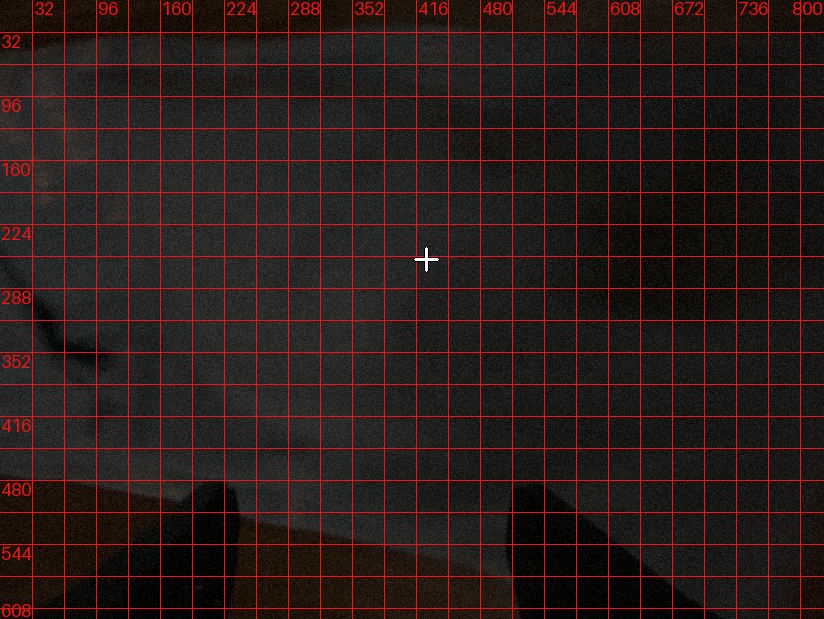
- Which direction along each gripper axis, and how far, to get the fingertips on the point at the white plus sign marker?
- right 17 mm / up 13 mm / forward 91 mm
